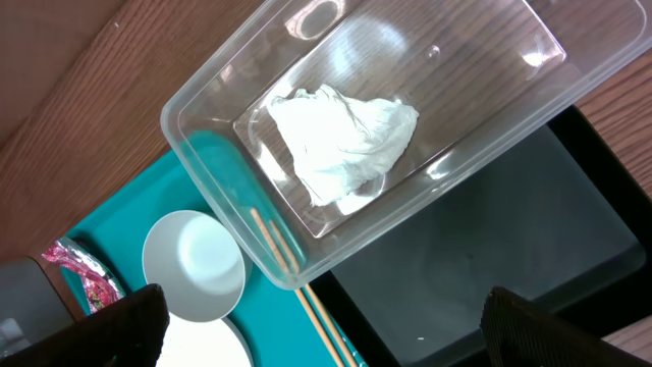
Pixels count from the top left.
- What are the components, in centimetres, of the vector that starts at the fingertips and ends at the crinkled red snack wrapper? Use camera axes x right, y down, z forward.
= (-31.0, 5.2, 29.8)
- I'm trying to figure out where the white tissue is compared to the tips of the gripper fingers. Can you give me x, y, z in centimetres? The axes follow the camera: x right, y down, z forward.
= (2.3, -7.9, 21.2)
